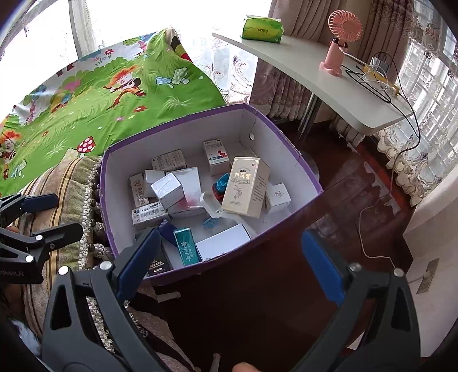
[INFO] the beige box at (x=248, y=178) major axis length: 96 millimeters.
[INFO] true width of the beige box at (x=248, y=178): 63 millimeters.
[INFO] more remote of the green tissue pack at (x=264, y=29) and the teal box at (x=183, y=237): The green tissue pack.
